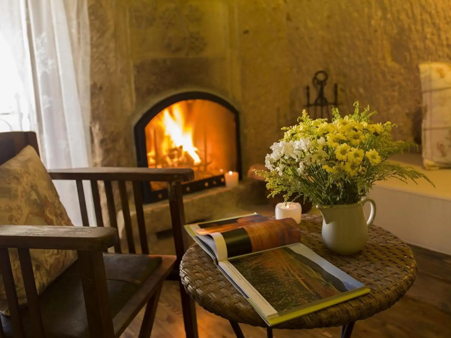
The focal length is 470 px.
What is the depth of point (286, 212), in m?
1.434
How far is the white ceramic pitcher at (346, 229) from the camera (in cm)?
120.4
